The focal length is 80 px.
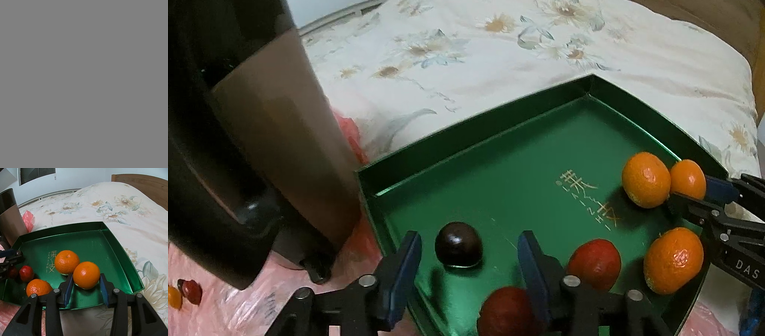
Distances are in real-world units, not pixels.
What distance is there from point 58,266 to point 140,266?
0.536 feet

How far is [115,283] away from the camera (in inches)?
5.10

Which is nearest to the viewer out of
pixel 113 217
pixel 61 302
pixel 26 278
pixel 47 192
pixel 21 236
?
pixel 61 302

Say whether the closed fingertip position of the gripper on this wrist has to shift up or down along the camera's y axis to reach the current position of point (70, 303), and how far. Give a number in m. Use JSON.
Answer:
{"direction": "down", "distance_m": 0.042}

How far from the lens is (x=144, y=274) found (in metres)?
0.124

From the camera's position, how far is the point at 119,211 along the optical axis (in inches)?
13.96

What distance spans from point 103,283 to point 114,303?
0.032 m

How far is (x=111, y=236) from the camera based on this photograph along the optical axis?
19.2 cm

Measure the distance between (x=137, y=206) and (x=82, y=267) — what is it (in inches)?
18.91

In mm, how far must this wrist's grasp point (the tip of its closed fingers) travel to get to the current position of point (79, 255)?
63

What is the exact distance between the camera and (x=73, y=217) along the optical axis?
0.318 m

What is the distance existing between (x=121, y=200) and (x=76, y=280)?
1.729ft

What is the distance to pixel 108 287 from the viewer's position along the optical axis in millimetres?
80

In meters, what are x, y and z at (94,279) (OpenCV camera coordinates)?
(0.013, 0.036, 0.098)

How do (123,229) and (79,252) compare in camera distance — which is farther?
(123,229)

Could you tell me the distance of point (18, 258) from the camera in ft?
0.458

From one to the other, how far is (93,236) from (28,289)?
20.6 cm

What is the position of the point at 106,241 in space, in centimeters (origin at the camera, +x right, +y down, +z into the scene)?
(6.0, -3.0, 21.4)

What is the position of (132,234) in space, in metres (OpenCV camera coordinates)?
(0.158, -0.057, 0.219)

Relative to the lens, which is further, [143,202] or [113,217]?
[143,202]

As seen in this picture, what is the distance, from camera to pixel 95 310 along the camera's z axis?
9.7 centimetres

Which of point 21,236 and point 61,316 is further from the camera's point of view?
point 21,236

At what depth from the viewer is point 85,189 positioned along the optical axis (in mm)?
709

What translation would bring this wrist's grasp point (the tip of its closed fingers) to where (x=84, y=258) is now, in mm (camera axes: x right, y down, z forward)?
(-4, -27, 45)

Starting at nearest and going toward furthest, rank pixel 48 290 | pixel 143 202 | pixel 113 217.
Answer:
pixel 48 290 → pixel 113 217 → pixel 143 202

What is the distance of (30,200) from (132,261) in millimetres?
2250

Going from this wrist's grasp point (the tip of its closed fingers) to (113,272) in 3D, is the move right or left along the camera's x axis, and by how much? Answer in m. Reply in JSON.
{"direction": "right", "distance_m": 0.054}
